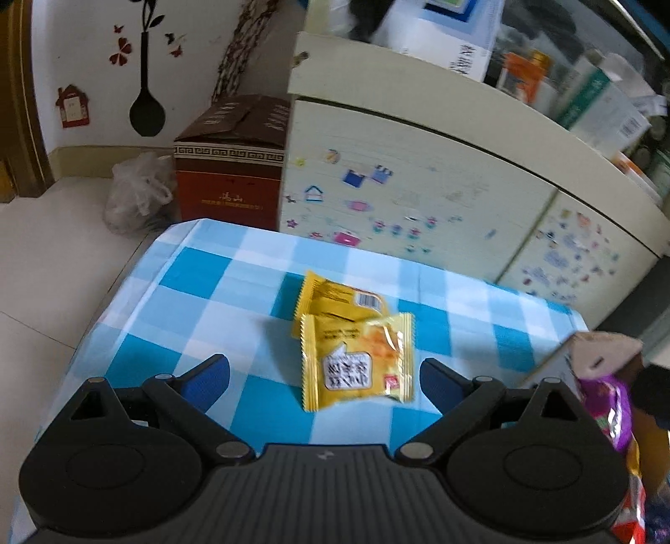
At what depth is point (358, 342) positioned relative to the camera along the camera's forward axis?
21.9 cm

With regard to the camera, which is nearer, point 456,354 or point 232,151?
point 456,354

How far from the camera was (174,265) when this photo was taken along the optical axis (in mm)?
277

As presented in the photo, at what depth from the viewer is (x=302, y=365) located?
0.211m

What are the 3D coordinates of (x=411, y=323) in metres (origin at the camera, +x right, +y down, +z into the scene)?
(0.067, 0.028, 0.237)

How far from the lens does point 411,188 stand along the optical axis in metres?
0.274

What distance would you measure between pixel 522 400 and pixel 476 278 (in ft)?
0.955

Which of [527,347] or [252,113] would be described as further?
[252,113]

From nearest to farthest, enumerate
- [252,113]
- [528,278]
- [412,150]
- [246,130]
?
[412,150] < [528,278] < [246,130] < [252,113]

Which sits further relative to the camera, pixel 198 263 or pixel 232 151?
pixel 232 151

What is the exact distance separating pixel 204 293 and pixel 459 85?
281 millimetres

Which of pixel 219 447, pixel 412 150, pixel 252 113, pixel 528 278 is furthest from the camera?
pixel 252 113

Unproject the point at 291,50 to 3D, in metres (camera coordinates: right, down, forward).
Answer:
(-0.077, -0.531, 0.543)

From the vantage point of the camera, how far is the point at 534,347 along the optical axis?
287mm

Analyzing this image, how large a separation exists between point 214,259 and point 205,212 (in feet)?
0.927

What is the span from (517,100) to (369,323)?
0.754 ft

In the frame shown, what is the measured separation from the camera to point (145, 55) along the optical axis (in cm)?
54.0

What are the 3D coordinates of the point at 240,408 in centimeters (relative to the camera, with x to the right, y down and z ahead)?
(-6.0, 8.5, 20.2)

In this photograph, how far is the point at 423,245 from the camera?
1.049 ft

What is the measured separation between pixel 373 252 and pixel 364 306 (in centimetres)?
9.5

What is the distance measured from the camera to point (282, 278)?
289 millimetres

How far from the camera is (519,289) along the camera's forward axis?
1.129 ft

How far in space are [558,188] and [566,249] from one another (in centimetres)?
8.8
